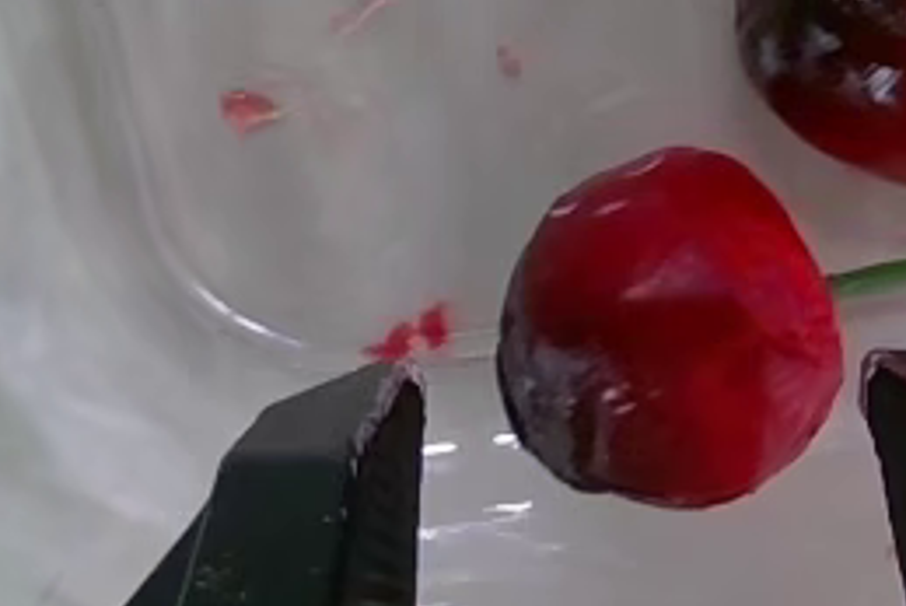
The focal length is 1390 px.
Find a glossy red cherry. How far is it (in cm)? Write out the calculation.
Position in the image: (669, 366)
Endpoints: (584, 186), (739, 496)
Size in the image = sqrt((739 - 584)**2 + (496 - 186)**2) = 347 px
Real size ~ 2.7 cm
Depth = focal length * real size / size in the image = 1390 * 2.7 / 347 = 10.8 cm
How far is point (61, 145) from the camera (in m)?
0.124
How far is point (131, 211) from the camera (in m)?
0.126
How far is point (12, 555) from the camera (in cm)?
13.8
